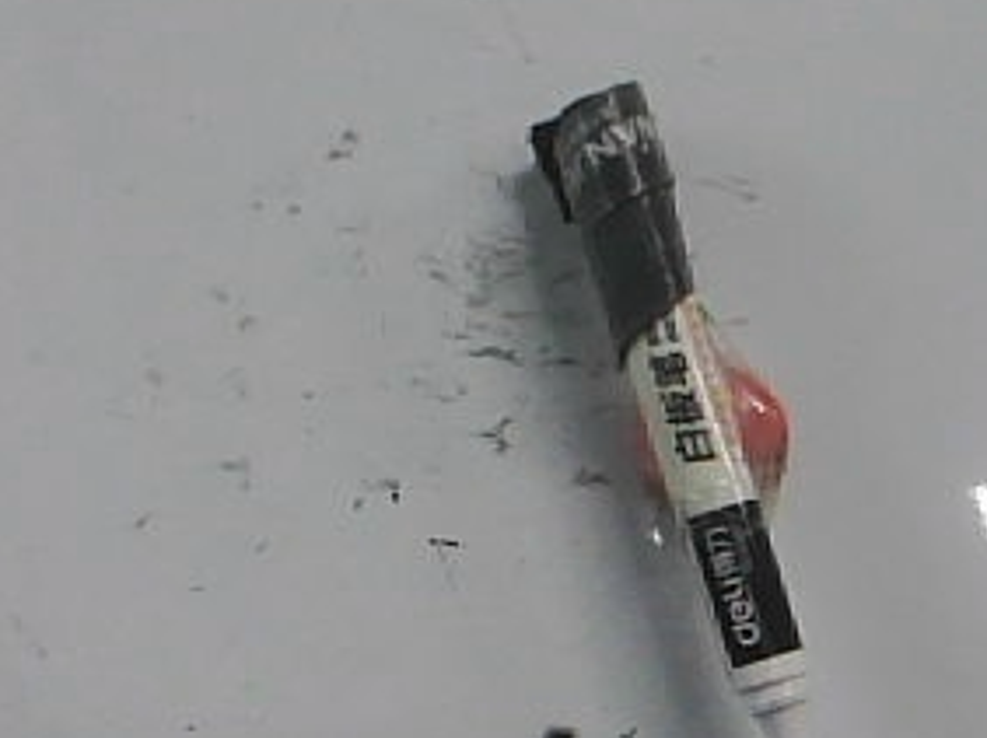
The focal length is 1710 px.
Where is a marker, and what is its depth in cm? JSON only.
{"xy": [600, 152], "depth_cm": 31.0}
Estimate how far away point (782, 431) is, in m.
0.328
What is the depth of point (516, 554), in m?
0.332
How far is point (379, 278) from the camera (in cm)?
33.7
